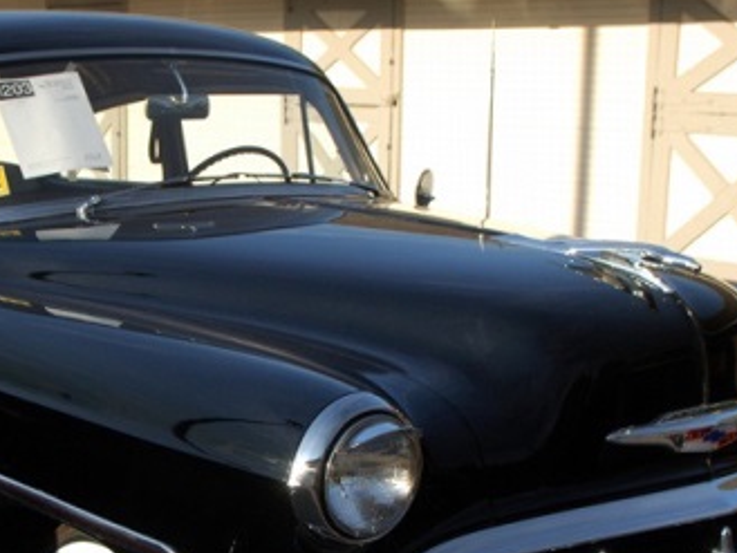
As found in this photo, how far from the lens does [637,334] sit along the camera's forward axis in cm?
281

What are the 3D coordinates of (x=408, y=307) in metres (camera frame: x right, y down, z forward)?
(0.08, 0.06, 2.80)

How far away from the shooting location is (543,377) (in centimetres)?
265

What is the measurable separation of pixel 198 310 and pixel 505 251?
29.6 inches

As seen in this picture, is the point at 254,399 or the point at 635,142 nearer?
the point at 254,399

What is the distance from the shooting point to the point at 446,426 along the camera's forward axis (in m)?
2.50

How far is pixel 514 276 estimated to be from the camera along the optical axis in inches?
118

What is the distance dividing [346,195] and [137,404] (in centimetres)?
162

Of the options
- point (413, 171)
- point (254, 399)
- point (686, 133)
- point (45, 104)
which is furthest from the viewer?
point (413, 171)

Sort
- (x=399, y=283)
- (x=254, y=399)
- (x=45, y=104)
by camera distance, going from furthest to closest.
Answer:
(x=45, y=104) > (x=399, y=283) > (x=254, y=399)

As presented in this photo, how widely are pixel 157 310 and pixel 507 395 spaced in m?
0.76

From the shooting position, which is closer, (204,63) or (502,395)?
(502,395)

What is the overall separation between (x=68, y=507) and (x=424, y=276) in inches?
34.3

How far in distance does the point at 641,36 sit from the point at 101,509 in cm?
911

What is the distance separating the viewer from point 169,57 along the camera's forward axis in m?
4.01

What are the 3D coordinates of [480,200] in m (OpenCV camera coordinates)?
(0.93, -0.63, 12.23)

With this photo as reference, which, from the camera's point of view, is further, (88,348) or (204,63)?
(204,63)

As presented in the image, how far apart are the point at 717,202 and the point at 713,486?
8114 millimetres

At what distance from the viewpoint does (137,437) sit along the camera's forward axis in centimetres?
254

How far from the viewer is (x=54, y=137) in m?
3.64

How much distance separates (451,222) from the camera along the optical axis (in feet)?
12.1

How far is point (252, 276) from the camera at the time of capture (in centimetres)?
301

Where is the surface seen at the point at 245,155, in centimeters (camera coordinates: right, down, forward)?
(-35, -34, 405)
